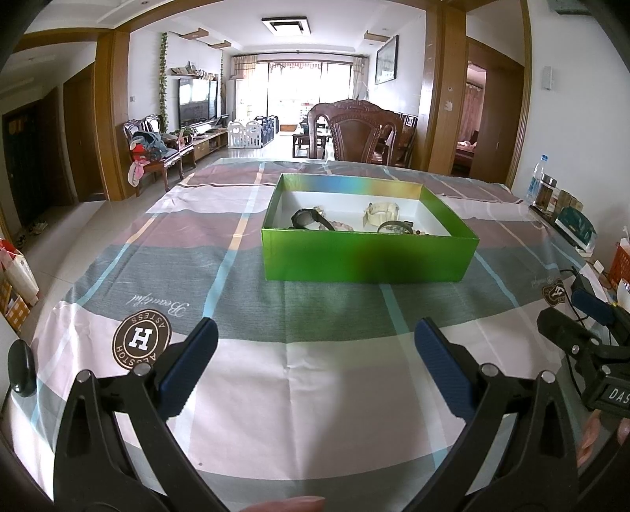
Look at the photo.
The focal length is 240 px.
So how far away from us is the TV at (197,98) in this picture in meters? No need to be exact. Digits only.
3.6
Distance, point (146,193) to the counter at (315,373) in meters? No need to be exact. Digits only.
3.3
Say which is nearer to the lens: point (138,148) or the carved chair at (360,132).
carved chair at (360,132)
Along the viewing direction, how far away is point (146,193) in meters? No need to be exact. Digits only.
2.5
